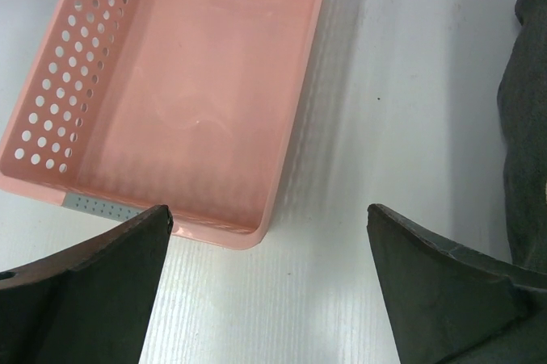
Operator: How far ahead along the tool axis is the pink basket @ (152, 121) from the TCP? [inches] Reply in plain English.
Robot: In the gripper's forward direction, the gap from the tips to the pink basket @ (152, 121) measures 6.7 in.
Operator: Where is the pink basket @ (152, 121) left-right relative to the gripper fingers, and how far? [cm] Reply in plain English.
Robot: To be in line with the pink basket @ (152, 121), the fingertips should slide 11.3 cm left.
